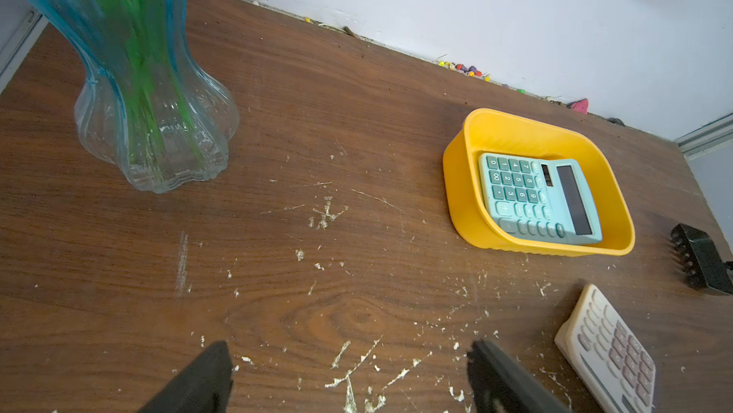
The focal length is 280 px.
> Distance the end effector must still advance to come level with the vase seen at (149, 124)? Tell me briefly.
Around 13.2 cm to go.
> Tell me the sideways offset of the vase seen at (149, 124) relative to the end effector. Tell me briefly.
13.7 cm to the left.
